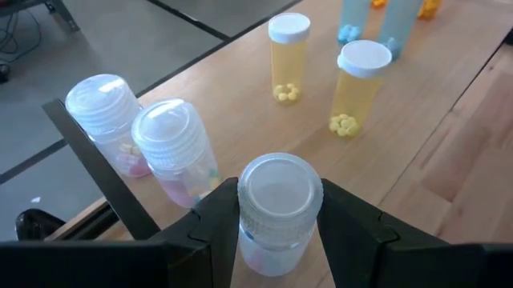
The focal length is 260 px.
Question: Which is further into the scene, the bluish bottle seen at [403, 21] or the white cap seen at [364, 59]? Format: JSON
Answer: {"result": "bluish bottle"}

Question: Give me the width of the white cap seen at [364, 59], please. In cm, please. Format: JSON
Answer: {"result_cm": 2.5}

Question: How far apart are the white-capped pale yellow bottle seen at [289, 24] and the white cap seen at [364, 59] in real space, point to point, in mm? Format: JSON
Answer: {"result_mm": 55}

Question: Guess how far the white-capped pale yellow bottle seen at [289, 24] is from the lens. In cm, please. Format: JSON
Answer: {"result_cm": 16.5}

